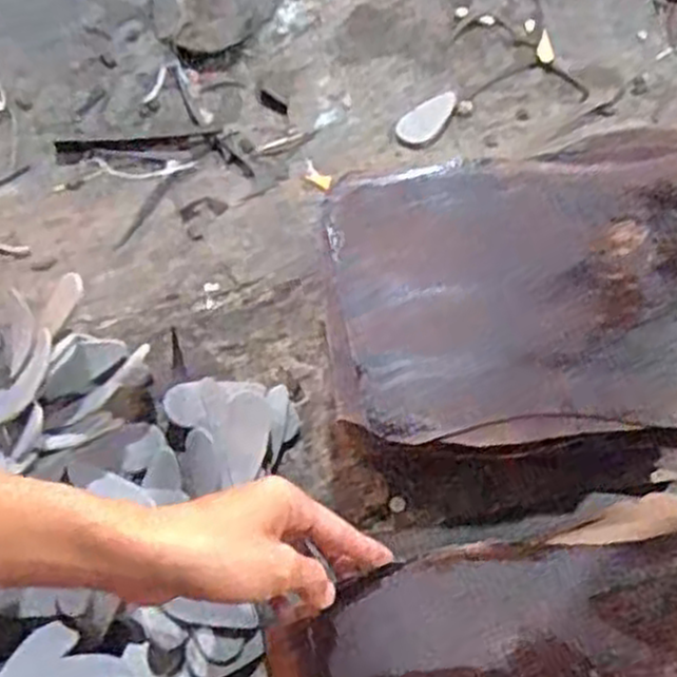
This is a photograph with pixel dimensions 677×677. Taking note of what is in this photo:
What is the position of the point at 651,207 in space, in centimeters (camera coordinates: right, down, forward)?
(20.1, -8.4, 53.6)

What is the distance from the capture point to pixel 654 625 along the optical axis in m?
0.478

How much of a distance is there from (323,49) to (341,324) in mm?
378

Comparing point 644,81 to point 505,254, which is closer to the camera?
point 505,254

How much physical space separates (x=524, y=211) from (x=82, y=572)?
33.9cm

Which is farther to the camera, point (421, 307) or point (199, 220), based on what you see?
point (199, 220)

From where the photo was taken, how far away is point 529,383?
1.630ft

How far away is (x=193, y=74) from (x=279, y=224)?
0.188 metres

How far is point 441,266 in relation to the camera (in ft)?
1.732

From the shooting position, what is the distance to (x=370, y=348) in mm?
517

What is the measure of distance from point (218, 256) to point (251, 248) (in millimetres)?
27

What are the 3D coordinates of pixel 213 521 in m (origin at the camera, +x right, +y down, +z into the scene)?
(-0.060, 0.089, 0.409)

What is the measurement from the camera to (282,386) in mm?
617

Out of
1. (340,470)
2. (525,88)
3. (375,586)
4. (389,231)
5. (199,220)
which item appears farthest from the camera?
(525,88)

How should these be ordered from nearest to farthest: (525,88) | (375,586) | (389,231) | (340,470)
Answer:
1. (375,586)
2. (389,231)
3. (340,470)
4. (525,88)

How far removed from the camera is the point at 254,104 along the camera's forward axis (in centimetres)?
78.3

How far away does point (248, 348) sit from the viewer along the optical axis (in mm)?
635

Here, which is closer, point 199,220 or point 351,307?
point 351,307

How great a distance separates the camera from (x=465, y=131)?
30.06 inches

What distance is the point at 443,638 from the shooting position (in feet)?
1.548

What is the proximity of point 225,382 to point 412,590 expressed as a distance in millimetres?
210

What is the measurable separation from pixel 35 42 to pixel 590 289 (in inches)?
21.66

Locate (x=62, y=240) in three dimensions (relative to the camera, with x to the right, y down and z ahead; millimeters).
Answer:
(-216, -75, 694)
